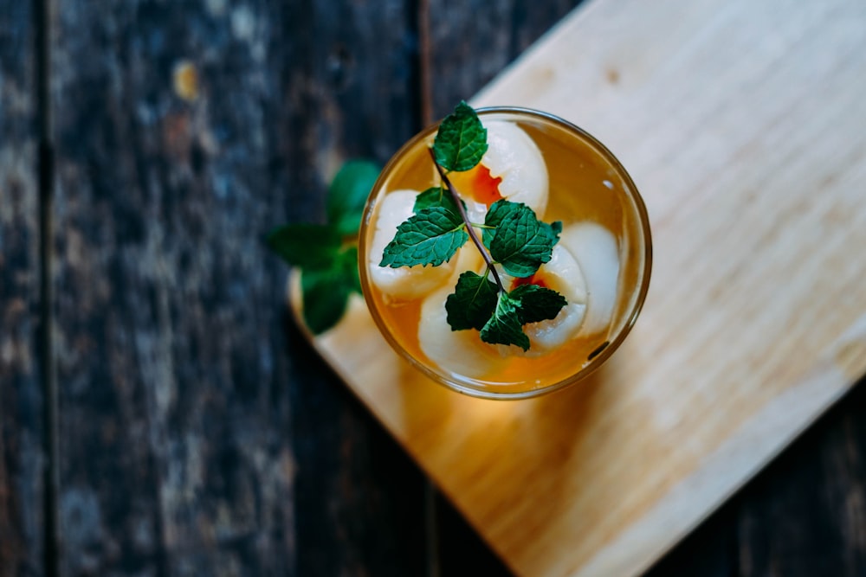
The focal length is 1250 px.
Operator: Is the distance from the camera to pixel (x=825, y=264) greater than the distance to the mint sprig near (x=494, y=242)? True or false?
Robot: True
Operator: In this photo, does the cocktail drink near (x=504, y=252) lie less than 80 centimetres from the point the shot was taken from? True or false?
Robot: True
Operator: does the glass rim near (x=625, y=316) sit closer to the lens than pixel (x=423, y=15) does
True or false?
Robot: True
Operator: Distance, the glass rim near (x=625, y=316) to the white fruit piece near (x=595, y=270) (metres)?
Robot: About 0.016 metres
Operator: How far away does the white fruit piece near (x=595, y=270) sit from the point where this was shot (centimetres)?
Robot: About 34.9 centimetres
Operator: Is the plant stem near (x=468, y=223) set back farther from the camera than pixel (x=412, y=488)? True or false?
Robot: False
